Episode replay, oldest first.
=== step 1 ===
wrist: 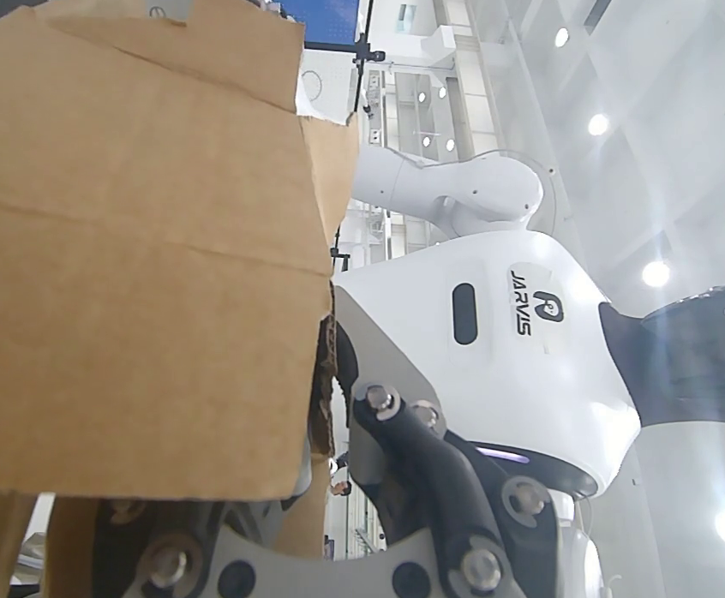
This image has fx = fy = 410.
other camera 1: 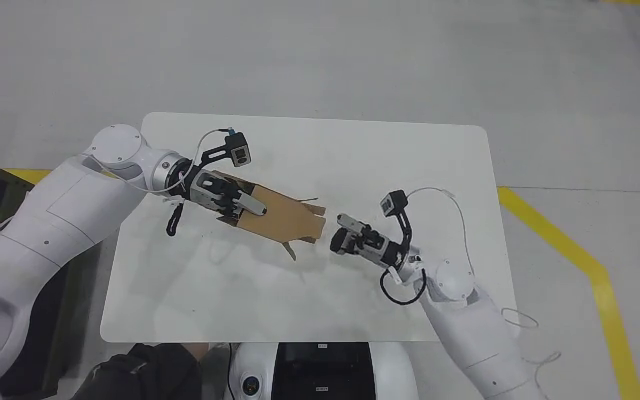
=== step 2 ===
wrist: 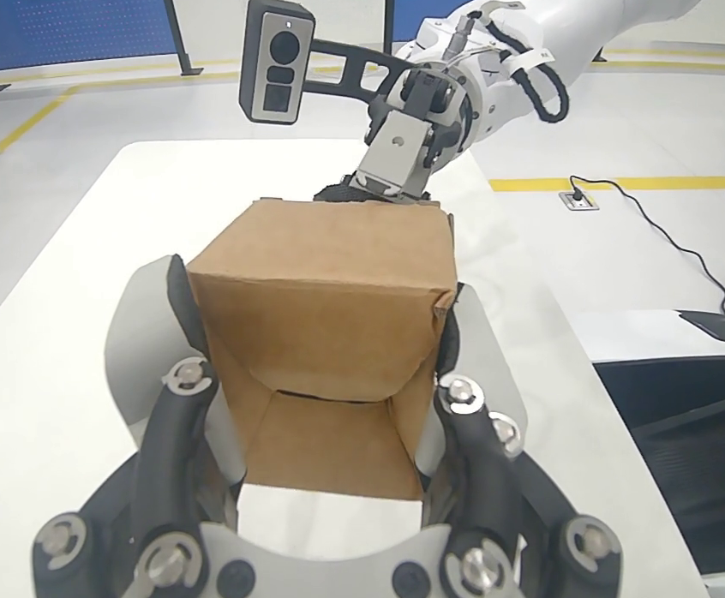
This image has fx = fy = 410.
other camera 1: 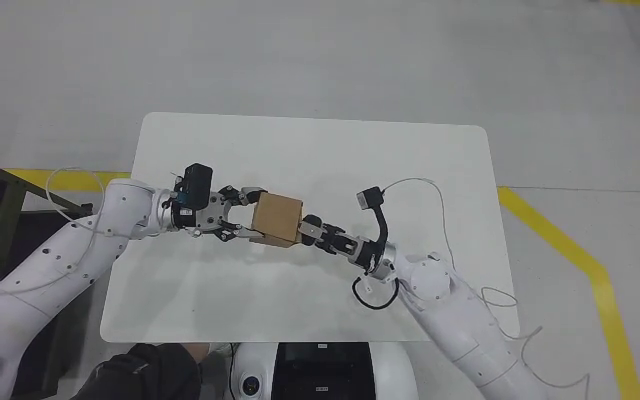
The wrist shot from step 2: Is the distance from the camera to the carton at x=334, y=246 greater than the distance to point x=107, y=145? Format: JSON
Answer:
{"answer": false}
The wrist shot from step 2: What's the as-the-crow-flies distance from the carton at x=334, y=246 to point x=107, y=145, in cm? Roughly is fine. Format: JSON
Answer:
{"answer_cm": 248}
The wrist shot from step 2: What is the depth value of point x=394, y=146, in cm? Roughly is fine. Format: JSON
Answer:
{"answer_cm": 19}
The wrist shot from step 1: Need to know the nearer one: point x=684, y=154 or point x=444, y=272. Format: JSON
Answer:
{"answer": "point x=444, y=272"}
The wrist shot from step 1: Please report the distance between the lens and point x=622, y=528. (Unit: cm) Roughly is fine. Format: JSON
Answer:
{"answer_cm": 346}
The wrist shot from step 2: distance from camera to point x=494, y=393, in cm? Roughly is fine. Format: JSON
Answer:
{"answer_cm": 10}
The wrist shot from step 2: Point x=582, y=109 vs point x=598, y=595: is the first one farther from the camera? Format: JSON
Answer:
{"answer": true}
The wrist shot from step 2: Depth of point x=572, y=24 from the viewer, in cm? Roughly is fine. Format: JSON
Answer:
{"answer_cm": 32}
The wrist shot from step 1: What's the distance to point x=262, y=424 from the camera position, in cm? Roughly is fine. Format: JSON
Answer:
{"answer_cm": 6}
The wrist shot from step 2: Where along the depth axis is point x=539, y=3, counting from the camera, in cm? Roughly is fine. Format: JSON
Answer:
{"answer_cm": 31}
